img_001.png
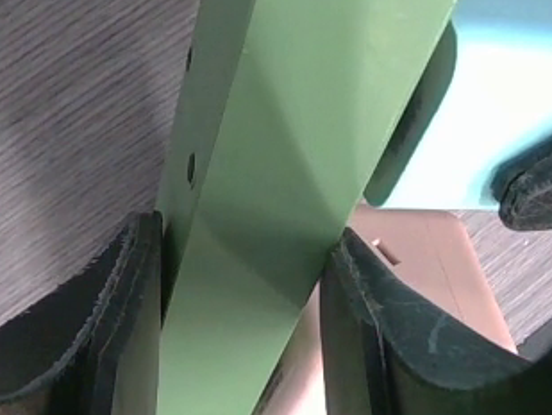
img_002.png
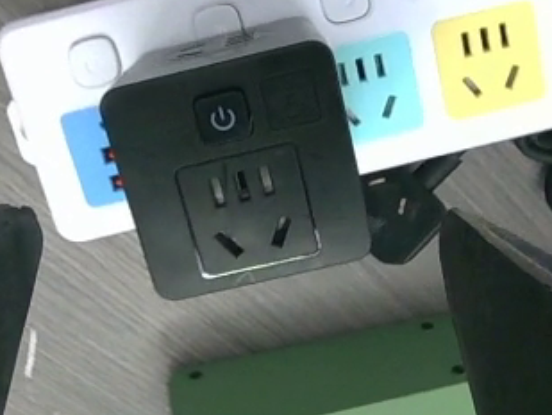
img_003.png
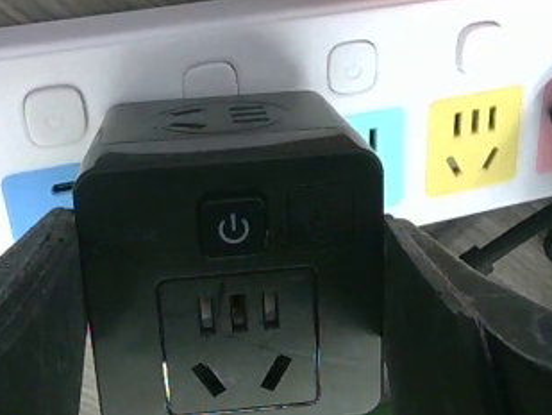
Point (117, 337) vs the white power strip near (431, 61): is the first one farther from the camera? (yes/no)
No
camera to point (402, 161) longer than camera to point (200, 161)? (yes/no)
Yes
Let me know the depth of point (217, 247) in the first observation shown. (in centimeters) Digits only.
12.7
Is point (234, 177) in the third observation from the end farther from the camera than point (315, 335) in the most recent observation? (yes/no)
No
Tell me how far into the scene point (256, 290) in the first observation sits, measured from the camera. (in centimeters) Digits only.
13.5
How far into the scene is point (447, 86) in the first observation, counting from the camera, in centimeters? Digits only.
10.9
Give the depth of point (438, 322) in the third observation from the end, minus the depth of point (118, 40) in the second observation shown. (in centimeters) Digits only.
-12.8
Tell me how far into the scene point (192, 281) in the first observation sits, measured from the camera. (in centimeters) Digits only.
13.1
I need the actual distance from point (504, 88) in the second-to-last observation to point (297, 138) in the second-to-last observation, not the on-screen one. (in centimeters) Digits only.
9.6
